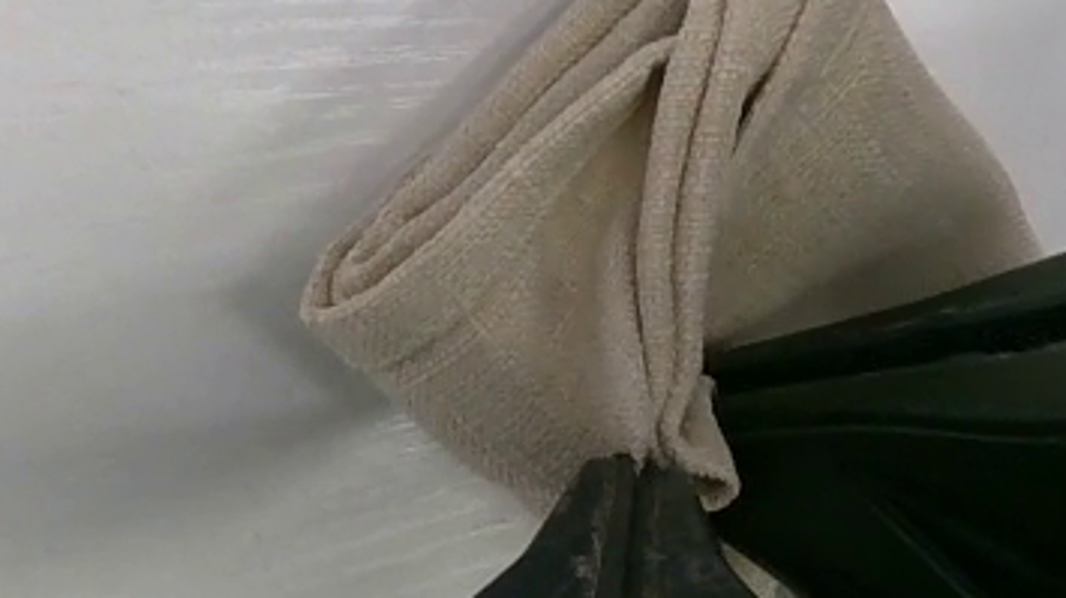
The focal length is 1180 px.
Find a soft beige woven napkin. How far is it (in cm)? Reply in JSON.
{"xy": [725, 157], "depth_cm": 14.7}
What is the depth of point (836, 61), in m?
0.156
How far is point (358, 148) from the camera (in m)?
0.153
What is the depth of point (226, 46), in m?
0.141
